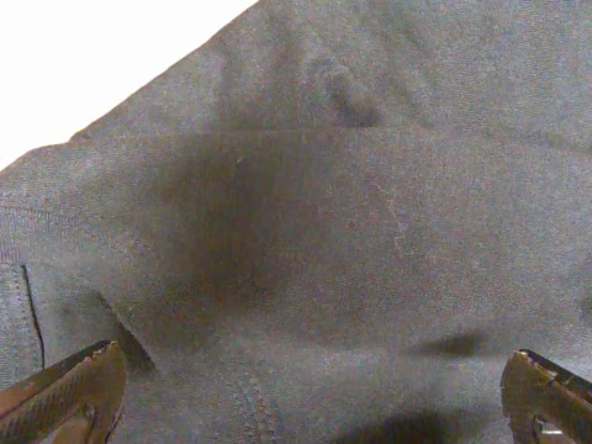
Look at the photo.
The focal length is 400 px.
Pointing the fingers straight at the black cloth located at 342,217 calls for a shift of 1.1 centimetres right and 0.1 centimetres up.
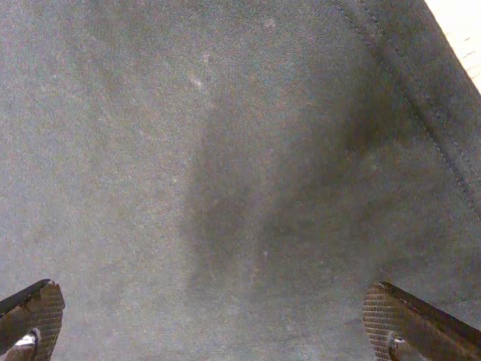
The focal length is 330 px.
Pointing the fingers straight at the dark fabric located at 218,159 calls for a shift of 0.3 centimetres right and 1.3 centimetres up.
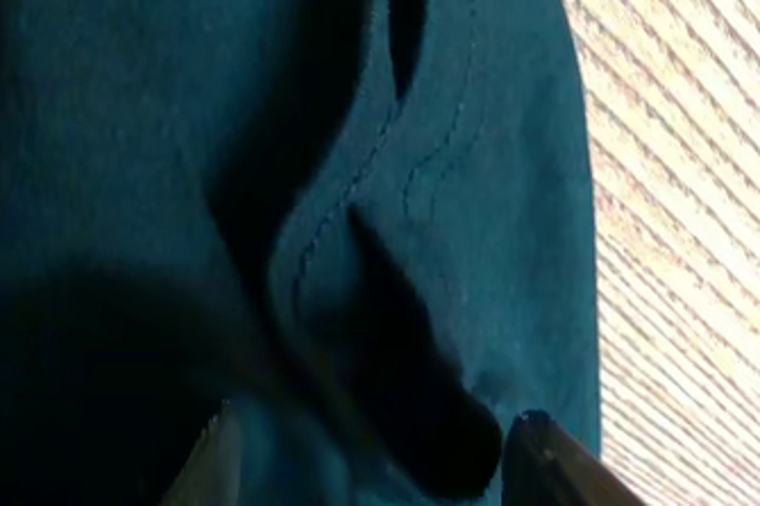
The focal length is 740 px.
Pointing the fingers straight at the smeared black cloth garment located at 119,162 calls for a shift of 3.3 centimetres left and 3.2 centimetres up.
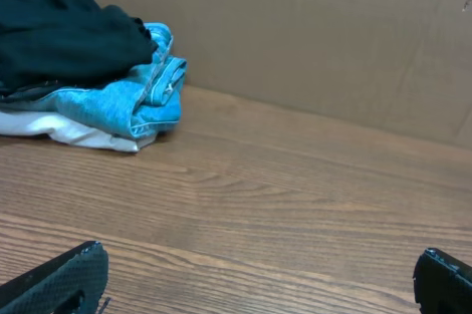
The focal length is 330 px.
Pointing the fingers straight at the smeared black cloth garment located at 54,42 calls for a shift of 22.6 centimetres left and 1.8 centimetres up.
